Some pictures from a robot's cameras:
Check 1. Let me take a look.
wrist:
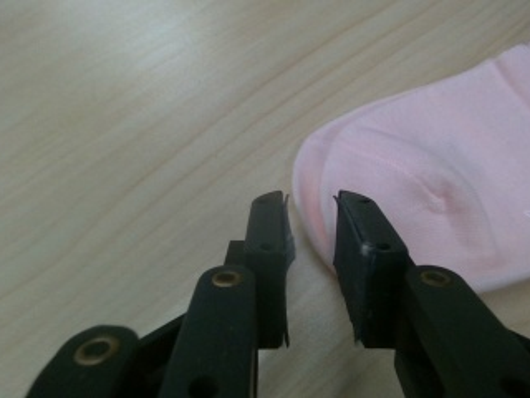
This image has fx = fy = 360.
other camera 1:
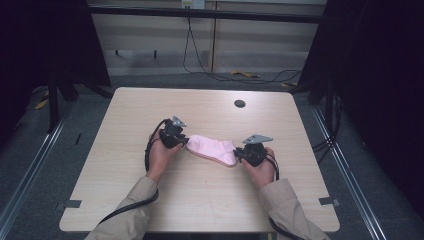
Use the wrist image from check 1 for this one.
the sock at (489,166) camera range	0.12 metres
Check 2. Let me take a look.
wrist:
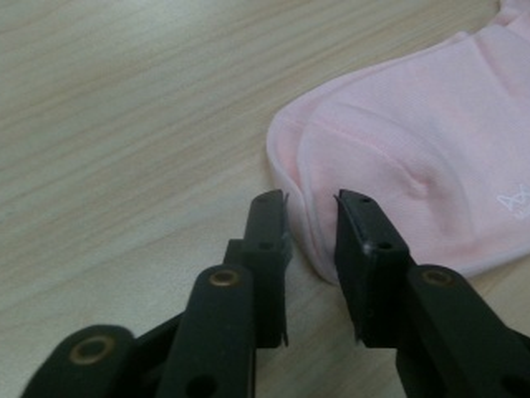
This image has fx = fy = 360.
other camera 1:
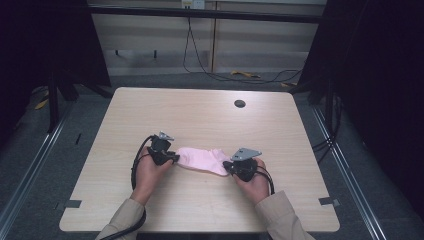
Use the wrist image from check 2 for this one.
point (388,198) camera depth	0.10 metres
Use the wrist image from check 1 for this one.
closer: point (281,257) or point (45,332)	Point (281,257)
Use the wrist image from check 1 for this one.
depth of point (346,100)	0.15 metres
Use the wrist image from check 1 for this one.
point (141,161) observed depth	0.14 metres
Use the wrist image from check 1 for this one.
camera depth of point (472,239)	0.11 metres
